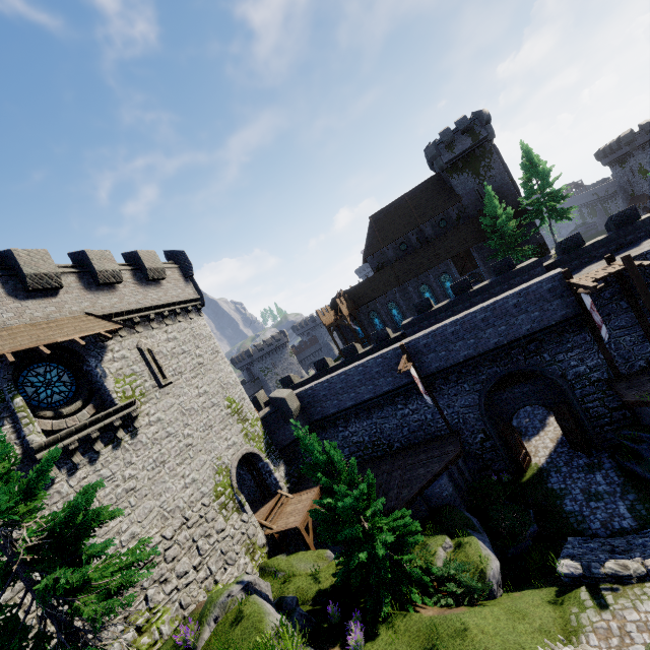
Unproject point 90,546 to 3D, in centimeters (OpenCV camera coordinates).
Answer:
(-576, 546, 800)

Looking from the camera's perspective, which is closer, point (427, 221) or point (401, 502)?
point (401, 502)

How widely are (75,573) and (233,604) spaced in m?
5.88

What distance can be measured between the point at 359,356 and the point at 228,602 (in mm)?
18525

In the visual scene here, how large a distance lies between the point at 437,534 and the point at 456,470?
5247mm

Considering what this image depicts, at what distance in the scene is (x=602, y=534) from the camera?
14.4 meters

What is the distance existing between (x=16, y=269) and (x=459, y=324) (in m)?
22.3

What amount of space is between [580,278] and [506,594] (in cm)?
1565

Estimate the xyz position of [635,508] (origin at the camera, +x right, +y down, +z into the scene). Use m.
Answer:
(14.22, 8.40, 14.89)

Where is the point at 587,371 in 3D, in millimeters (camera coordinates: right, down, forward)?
(15298, 2693, 18938)

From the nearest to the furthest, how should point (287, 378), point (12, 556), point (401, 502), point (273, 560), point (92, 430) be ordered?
point (12, 556) → point (92, 430) → point (273, 560) → point (401, 502) → point (287, 378)

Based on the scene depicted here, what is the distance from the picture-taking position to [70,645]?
24.7 ft

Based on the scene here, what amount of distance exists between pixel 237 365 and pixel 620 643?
75.4m

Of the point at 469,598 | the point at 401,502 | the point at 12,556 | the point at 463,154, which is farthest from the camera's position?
the point at 463,154

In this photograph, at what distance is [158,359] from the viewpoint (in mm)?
17703

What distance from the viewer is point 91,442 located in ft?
43.4

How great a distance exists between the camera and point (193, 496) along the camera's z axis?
1600cm

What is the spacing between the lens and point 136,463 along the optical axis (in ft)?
47.5

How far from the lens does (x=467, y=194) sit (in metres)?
43.3

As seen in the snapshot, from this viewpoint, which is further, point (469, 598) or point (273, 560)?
point (273, 560)

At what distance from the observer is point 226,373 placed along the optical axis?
71.5 feet

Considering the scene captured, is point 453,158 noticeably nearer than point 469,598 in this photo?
No

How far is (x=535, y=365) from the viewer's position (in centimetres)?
1975
